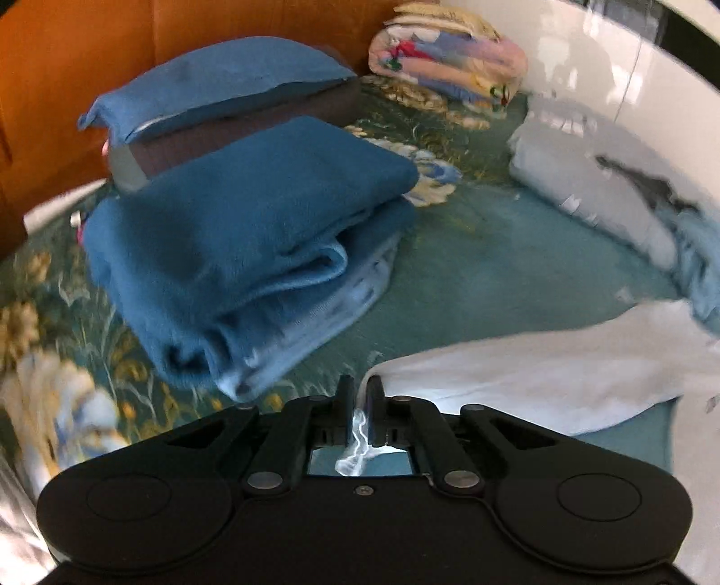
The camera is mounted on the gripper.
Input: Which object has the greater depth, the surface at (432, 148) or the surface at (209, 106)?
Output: the surface at (432, 148)
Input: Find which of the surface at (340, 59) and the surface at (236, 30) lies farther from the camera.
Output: the surface at (340, 59)
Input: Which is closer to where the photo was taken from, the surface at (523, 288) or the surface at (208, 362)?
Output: the surface at (208, 362)
